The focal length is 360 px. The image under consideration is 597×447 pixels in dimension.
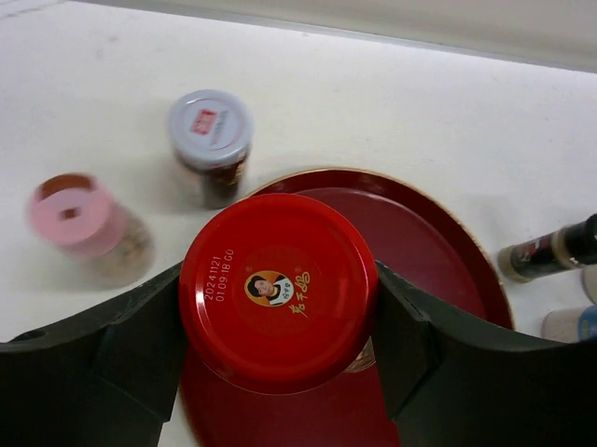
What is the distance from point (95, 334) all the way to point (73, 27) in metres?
0.430

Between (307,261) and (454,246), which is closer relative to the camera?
(307,261)

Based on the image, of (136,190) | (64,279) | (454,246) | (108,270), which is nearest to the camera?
(108,270)

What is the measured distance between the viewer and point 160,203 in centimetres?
33.6

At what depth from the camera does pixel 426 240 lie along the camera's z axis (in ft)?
1.205

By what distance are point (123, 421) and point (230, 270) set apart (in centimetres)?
5.0

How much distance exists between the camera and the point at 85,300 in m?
0.300

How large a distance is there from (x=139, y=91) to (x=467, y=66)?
0.396 m

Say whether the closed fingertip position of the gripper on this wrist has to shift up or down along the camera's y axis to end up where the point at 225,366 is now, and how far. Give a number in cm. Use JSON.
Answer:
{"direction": "down", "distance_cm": 2.4}

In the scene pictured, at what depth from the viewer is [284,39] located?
422mm

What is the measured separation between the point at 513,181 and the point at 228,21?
14.83 inches

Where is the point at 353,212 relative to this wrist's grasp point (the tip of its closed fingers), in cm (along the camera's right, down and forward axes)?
(6.6, -3.3, 21.3)

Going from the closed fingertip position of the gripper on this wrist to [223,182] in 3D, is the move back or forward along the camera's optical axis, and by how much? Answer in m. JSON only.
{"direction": "forward", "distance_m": 0.143}

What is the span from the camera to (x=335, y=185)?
36.1 centimetres

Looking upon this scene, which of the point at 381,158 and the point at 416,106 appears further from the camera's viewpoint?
the point at 416,106

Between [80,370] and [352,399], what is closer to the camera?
[80,370]

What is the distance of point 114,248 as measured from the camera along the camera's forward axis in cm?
24.7

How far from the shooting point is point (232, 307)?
112mm

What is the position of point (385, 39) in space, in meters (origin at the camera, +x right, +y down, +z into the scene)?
(0.118, -0.237, 0.452)

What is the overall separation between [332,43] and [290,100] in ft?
0.335

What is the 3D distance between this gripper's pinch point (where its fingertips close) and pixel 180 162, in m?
0.163

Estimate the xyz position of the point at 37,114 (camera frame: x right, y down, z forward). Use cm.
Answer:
(-24.2, -11.0, 34.3)

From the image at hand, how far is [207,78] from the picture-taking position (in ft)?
1.270

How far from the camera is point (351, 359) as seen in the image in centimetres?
11.1

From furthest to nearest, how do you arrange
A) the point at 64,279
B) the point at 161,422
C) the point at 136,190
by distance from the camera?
the point at 136,190, the point at 64,279, the point at 161,422

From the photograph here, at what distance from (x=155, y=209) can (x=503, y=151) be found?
0.394 m

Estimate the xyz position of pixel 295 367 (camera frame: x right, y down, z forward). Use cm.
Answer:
(0.1, 4.1, 10.6)
